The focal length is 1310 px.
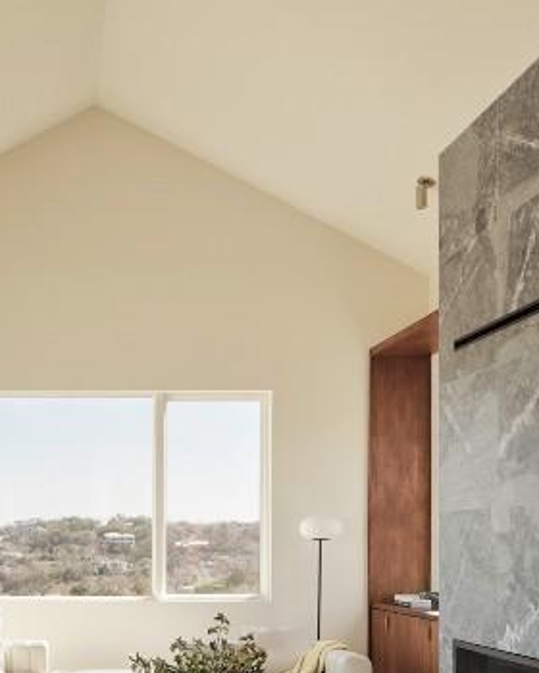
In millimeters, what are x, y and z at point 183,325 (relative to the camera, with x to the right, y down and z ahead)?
(-601, -75, 9122)

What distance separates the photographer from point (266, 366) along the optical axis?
9160 millimetres

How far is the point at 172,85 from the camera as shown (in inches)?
321

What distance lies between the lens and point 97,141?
9177 millimetres

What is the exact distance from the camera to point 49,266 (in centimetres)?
907

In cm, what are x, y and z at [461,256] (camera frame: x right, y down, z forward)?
(100, -42, 694)

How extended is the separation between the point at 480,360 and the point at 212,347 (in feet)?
9.53

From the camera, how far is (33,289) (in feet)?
29.7

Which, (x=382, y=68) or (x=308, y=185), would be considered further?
(x=308, y=185)

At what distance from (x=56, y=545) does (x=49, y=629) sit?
1.88 feet

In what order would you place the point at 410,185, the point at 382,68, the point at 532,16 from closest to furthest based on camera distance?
the point at 532,16 < the point at 382,68 < the point at 410,185

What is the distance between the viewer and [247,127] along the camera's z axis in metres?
8.21

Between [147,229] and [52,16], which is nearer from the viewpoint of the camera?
[52,16]

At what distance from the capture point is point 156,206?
9169 mm

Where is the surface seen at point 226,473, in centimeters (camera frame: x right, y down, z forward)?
(-31, 97, 921)

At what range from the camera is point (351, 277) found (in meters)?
9.26

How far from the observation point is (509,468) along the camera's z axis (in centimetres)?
617

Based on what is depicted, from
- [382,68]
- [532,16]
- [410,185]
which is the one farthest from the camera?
[410,185]

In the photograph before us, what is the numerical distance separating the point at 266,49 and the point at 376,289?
271 cm

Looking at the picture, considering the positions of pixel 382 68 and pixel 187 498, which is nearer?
pixel 382 68

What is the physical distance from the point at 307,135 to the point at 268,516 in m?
2.77

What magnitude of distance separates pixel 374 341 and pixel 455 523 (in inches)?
99.8

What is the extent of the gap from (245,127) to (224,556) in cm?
301
